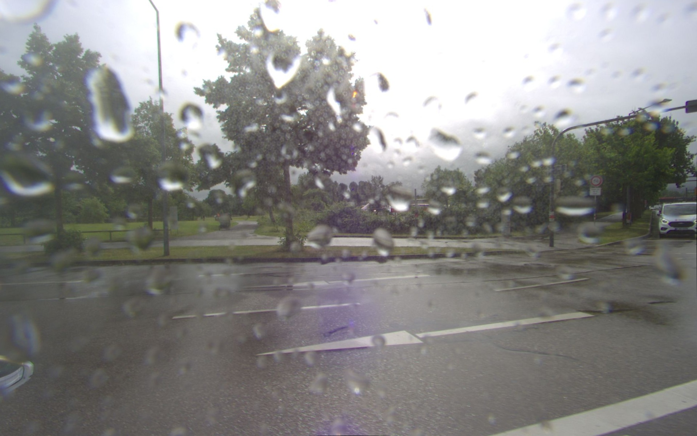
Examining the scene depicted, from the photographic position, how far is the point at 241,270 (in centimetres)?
1069

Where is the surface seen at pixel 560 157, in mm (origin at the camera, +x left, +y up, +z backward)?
(-15347, 4687, -25889)

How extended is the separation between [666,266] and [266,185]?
129ft

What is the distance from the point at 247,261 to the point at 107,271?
14.2ft

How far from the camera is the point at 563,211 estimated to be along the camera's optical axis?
3485 centimetres

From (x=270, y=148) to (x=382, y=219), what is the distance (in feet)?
43.6

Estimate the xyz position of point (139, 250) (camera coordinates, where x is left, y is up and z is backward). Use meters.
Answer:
(9.75, -1.18, -16.59)

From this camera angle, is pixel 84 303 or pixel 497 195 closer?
pixel 84 303

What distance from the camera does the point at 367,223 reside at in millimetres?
27204

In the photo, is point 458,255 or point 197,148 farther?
point 197,148

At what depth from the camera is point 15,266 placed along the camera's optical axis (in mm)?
12975

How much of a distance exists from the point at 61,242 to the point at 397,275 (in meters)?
14.8

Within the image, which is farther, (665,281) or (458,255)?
(458,255)

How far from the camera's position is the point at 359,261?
44.2ft

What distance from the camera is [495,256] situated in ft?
47.2

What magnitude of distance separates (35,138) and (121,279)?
957 cm

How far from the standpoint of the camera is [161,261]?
13.4m

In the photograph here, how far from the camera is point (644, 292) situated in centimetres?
704

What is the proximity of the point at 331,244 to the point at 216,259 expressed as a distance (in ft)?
21.0

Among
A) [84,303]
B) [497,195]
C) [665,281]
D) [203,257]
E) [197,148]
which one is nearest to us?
[84,303]

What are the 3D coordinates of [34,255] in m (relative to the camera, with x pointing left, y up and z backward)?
(12.96, -1.23, -14.68)

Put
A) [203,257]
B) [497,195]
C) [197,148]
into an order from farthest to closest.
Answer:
[497,195] > [197,148] > [203,257]

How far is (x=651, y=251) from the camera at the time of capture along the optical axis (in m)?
14.7
